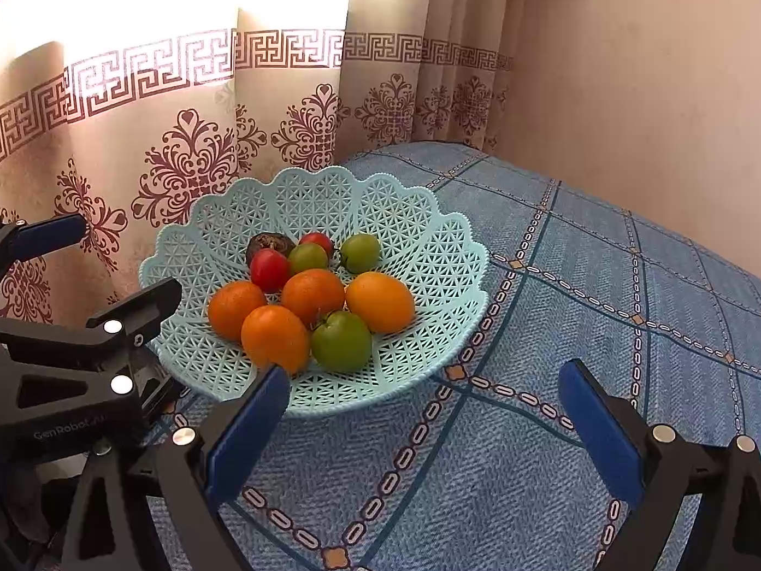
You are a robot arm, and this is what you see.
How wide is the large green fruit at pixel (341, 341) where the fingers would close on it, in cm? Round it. About 3 cm
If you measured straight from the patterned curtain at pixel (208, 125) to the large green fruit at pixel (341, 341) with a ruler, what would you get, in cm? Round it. About 23 cm
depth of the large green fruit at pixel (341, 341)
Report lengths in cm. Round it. About 17 cm
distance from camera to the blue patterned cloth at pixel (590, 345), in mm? About 229 mm
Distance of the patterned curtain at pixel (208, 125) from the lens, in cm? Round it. About 23 cm
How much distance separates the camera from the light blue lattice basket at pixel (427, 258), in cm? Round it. About 24 cm
